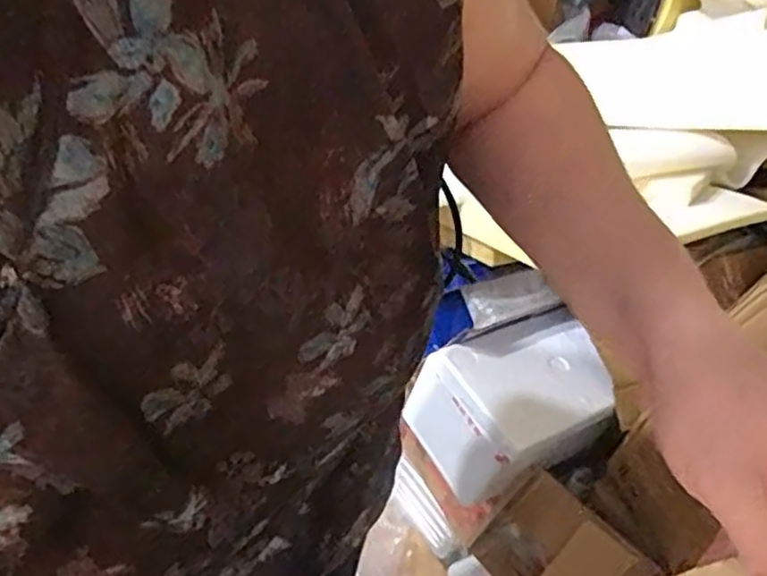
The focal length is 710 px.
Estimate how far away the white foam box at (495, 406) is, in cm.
103.3
